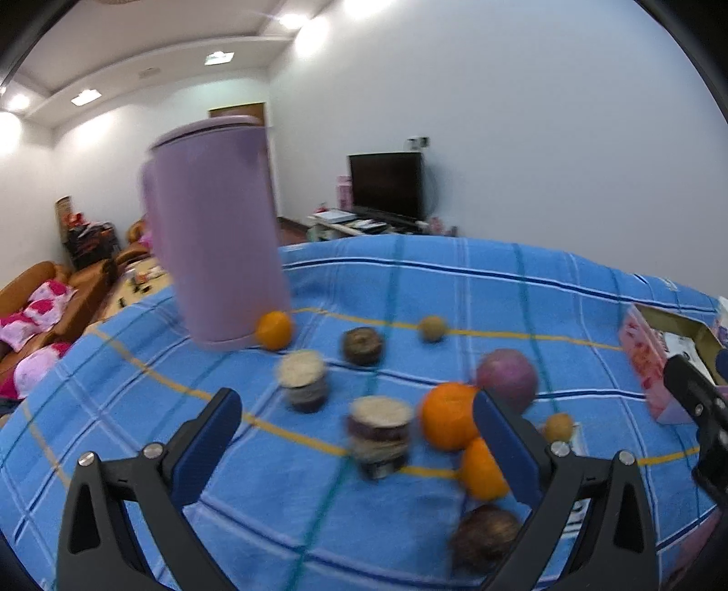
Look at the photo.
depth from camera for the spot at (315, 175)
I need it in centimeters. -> 284.3 cm
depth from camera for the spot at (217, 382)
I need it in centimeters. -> 22.0 cm
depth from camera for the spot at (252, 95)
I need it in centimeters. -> 308.8 cm
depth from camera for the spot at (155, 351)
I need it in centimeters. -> 25.3 cm
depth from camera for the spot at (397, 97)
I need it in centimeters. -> 150.4 cm
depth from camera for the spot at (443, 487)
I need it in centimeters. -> 13.4 cm
